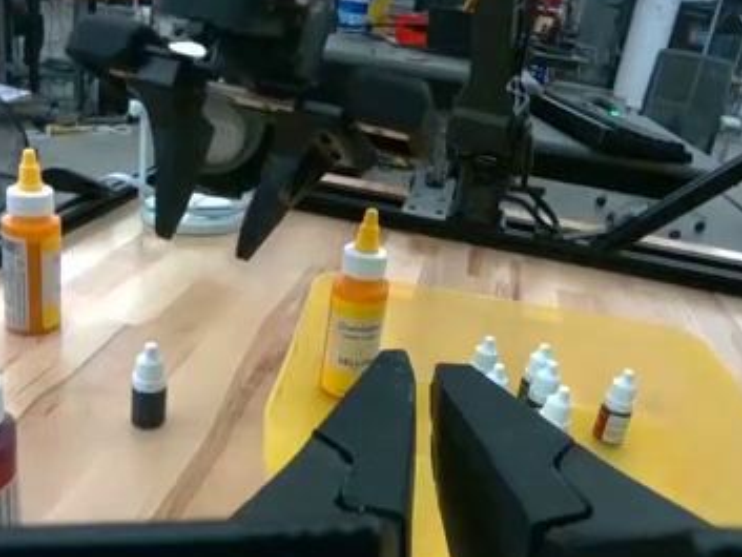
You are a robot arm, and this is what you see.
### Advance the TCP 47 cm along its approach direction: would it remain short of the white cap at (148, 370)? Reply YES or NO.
NO

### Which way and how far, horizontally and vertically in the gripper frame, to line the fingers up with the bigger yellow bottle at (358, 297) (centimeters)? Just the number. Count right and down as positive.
[-1.7, 10.4]

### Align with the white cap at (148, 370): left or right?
left

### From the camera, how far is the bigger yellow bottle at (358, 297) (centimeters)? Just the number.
41.2

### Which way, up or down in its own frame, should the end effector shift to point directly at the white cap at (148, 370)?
down

